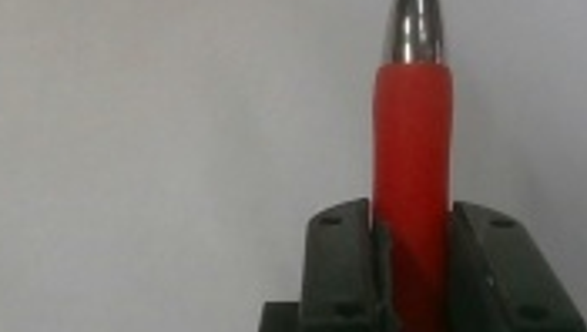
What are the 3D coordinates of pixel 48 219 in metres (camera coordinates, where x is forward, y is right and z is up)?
(0.159, -0.052, -0.012)

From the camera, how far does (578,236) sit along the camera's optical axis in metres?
0.152

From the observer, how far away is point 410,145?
9.7 cm

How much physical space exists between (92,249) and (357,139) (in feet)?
0.202

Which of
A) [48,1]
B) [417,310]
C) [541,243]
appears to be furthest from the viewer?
[48,1]

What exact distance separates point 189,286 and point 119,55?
5.6cm

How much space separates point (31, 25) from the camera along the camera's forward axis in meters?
0.174

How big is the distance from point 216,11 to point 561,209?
0.090m

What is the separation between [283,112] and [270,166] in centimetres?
1.3

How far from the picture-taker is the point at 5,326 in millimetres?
152

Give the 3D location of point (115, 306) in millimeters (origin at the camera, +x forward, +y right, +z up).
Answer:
(152, -37, -29)

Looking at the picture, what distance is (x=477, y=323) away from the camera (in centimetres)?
8.1

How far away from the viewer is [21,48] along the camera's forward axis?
172 millimetres

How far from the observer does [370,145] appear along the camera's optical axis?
16.1 centimetres

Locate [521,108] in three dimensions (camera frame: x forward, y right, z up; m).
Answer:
(0.162, 0.051, 0.013)

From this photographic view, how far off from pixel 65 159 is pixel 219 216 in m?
0.036

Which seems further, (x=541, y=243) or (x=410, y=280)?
(x=541, y=243)

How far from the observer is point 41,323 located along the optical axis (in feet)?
0.497

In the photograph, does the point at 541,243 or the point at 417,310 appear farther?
the point at 541,243

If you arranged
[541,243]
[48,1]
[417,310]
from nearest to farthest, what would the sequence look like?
[417,310] < [541,243] < [48,1]

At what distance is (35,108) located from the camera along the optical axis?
16.7 centimetres

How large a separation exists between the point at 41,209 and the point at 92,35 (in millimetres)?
42
